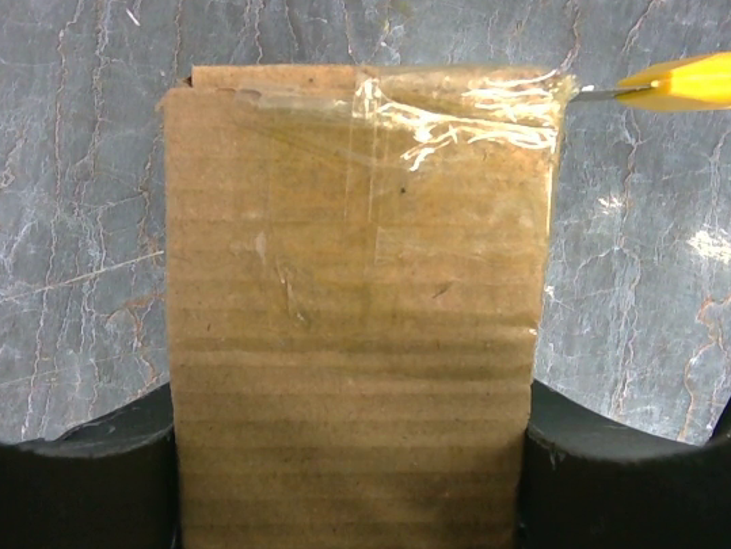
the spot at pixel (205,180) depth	6.8 centimeters.
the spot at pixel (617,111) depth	25.8 centimeters.
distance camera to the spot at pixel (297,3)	23.3 centimeters.
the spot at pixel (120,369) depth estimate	25.1 centimeters.
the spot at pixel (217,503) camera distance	3.6 centimeters.
